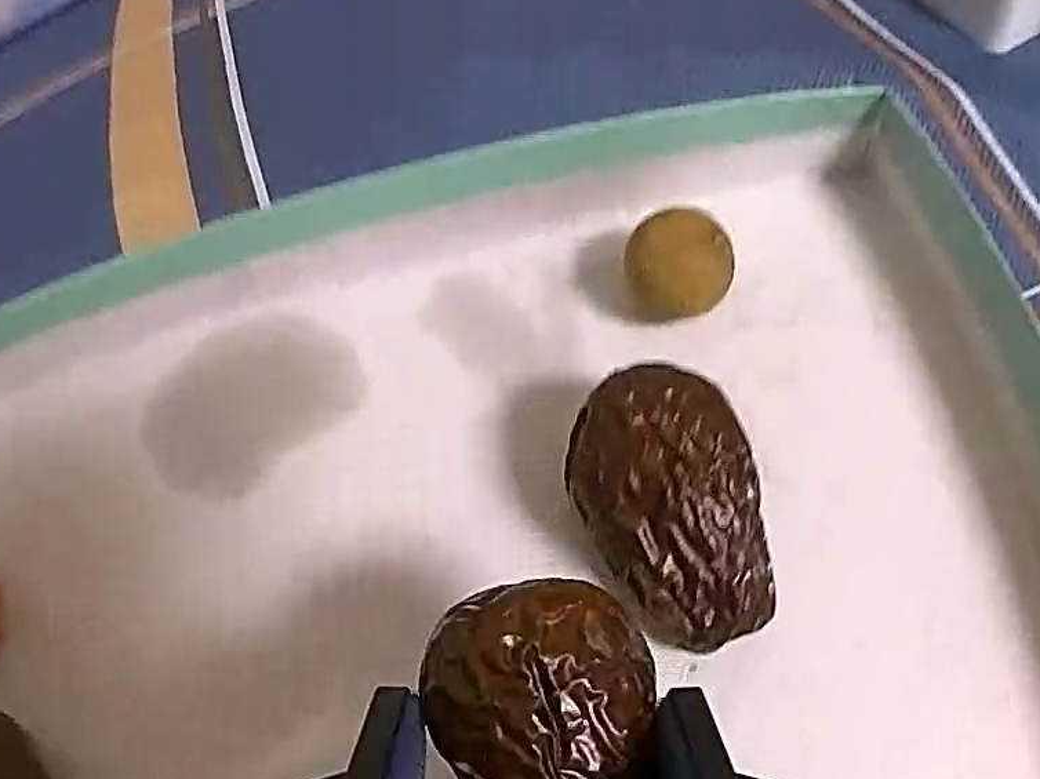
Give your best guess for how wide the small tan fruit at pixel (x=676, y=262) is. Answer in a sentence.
Edge to edge, the small tan fruit at pixel (x=676, y=262) spans 1.0 inches.
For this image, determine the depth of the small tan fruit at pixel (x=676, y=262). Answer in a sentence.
As far as I can tell, the small tan fruit at pixel (x=676, y=262) is 7.0 inches from the camera.
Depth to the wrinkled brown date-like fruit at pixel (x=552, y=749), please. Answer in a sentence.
As far as I can tell, the wrinkled brown date-like fruit at pixel (x=552, y=749) is 4.3 inches from the camera.
